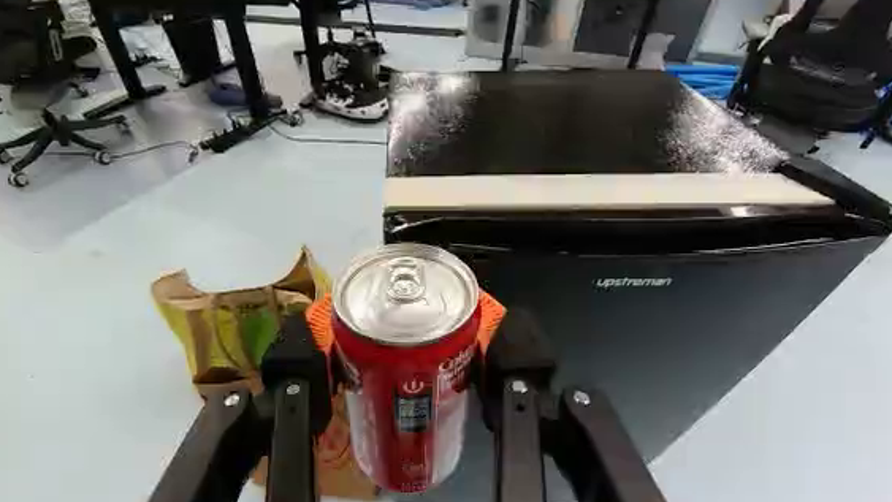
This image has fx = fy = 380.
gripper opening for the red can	2 inches
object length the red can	5 inches
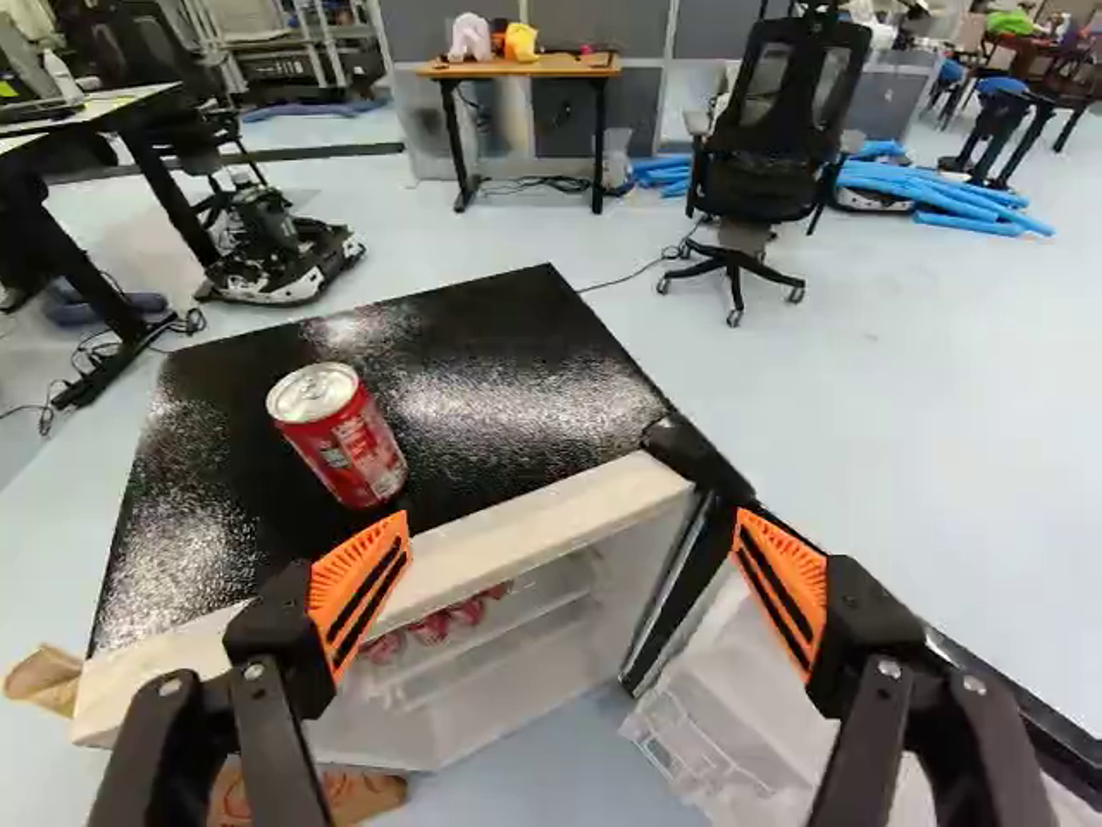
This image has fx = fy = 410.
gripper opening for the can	2 inches
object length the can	4 inches
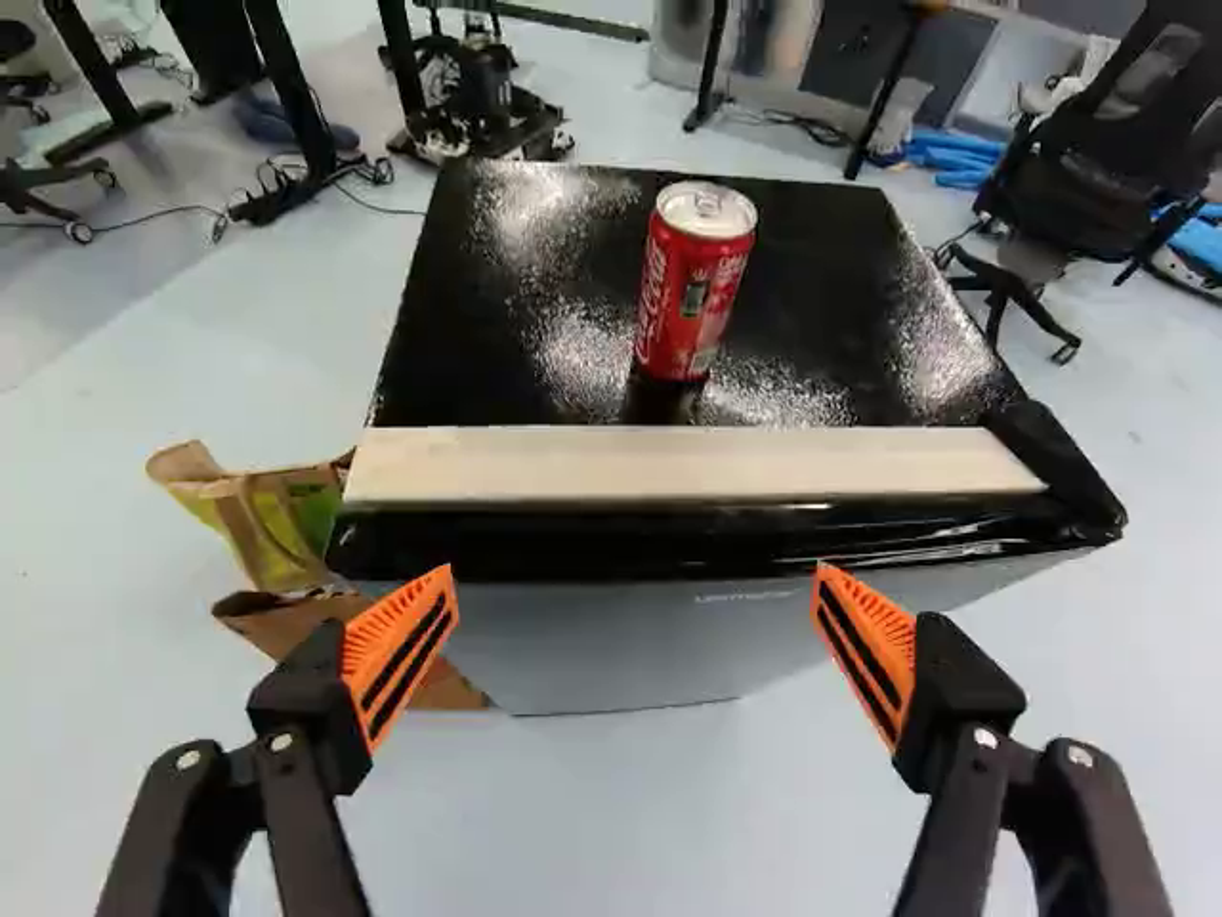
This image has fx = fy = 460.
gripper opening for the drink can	2 inches
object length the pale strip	17 inches
